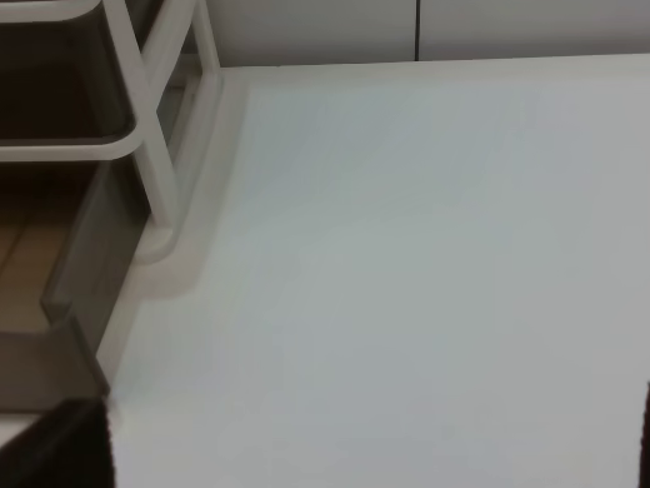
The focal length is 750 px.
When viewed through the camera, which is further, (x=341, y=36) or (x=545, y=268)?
(x=341, y=36)

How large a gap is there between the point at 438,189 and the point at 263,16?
246mm

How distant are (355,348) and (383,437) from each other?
0.195 ft

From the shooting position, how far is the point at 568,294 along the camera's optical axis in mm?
459

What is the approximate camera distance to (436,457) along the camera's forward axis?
0.394 meters

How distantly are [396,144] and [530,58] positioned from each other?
15.9 centimetres

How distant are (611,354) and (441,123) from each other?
232 mm

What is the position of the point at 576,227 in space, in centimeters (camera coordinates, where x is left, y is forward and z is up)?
(-16.7, 49.7, 1.1)

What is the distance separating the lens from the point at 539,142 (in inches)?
21.99

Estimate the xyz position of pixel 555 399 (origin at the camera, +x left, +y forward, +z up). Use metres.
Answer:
(-0.126, 0.411, -0.085)

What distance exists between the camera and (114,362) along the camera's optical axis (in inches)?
17.77

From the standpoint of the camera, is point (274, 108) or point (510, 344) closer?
point (510, 344)

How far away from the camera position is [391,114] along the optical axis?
0.594 metres

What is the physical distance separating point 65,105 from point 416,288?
0.230 meters

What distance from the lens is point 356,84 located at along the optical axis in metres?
0.625

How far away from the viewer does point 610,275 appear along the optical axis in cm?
46.7

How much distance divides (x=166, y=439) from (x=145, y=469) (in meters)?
0.019

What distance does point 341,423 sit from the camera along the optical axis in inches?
16.20

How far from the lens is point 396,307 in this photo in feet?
1.519

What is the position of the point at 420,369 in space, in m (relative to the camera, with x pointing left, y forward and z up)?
(-0.055, 0.431, -0.072)
